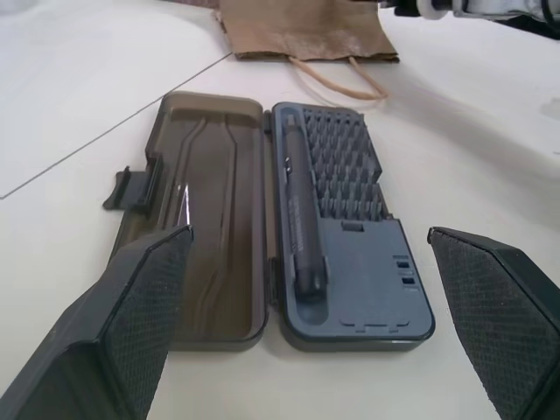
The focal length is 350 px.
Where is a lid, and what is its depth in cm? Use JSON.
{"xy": [201, 181], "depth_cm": 23.2}
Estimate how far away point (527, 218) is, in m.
0.262
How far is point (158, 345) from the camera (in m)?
0.076
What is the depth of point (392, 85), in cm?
37.9
